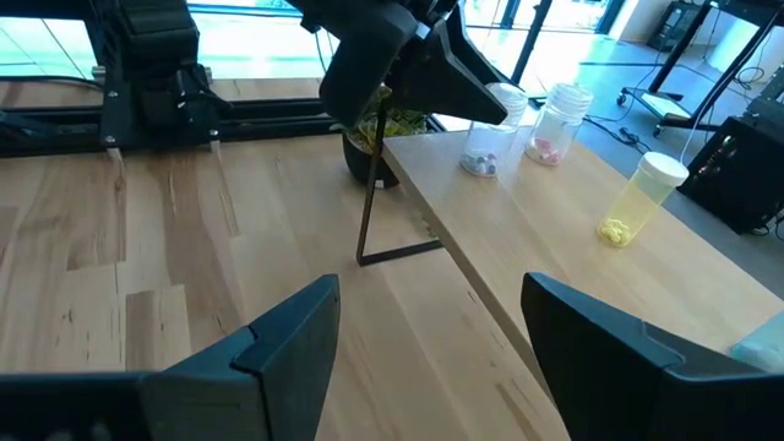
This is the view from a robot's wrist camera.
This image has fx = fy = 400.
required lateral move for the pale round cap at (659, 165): right
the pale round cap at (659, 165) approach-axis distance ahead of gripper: 0.134 m
